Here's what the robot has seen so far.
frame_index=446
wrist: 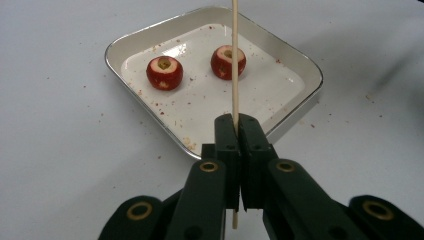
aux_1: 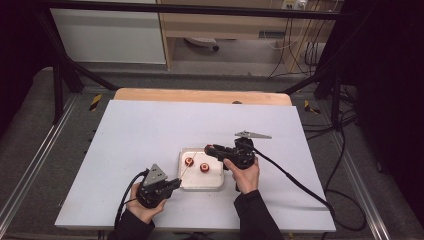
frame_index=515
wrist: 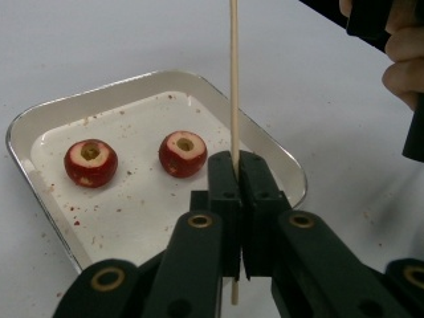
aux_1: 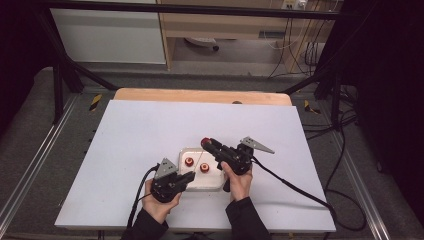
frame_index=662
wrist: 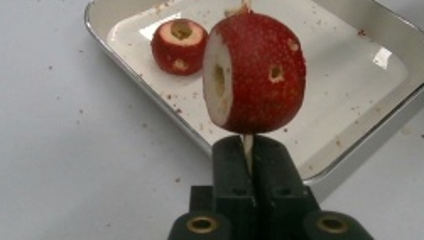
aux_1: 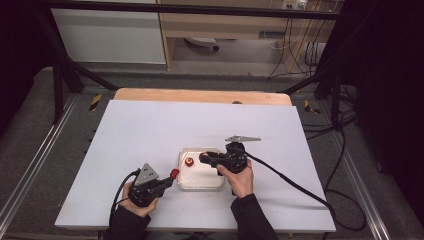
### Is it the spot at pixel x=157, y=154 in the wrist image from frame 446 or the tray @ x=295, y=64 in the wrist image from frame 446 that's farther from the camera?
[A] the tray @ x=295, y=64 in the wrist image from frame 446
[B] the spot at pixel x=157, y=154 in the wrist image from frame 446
A

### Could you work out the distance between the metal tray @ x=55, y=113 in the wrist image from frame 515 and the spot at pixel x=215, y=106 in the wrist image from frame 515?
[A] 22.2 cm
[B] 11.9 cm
B

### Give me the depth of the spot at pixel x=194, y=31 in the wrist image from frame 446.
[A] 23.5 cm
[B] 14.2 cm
A

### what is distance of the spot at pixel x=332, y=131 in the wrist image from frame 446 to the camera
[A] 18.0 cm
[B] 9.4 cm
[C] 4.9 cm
A

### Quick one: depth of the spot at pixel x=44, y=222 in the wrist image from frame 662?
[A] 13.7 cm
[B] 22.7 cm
A

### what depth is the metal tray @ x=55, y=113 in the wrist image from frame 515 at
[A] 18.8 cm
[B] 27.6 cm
A

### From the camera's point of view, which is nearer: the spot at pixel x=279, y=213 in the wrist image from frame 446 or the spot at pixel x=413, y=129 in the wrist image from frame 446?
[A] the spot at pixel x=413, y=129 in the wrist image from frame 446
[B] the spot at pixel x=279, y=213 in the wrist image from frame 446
B

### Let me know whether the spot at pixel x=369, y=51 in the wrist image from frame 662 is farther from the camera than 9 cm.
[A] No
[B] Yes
B

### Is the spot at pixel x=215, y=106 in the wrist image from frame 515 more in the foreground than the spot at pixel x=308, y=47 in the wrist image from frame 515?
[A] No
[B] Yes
B

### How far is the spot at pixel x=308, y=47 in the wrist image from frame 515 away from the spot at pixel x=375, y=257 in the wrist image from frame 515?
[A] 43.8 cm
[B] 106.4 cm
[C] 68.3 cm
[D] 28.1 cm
D

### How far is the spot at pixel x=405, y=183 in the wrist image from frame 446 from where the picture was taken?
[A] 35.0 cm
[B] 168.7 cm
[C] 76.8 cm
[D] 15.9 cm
D

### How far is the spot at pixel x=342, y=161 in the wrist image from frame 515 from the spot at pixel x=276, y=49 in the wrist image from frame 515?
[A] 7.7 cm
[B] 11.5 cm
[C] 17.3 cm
C

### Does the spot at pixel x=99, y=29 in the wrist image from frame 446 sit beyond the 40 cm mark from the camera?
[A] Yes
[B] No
B

